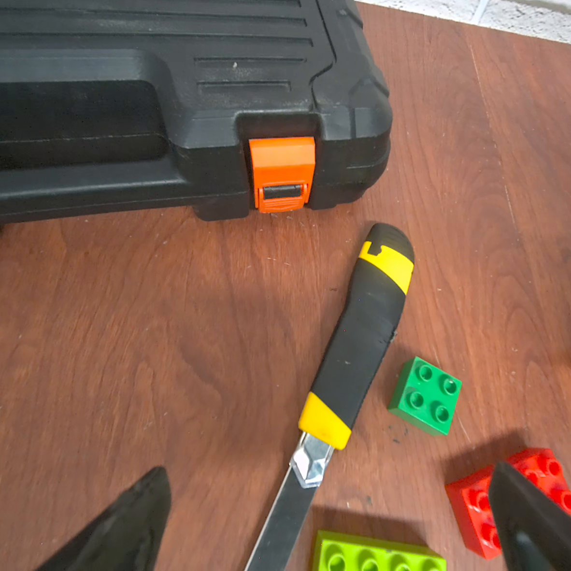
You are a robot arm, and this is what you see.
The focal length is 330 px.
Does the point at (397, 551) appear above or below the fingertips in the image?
below
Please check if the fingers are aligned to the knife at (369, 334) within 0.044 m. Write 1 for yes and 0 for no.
1
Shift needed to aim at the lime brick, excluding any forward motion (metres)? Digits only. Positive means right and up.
[0.022, -0.090]
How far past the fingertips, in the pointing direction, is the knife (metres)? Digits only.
0.104
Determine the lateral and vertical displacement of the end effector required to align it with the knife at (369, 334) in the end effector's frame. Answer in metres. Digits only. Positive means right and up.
[0.022, -0.025]
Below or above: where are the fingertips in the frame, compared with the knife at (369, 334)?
below
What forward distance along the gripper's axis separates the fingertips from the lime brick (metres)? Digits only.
0.024
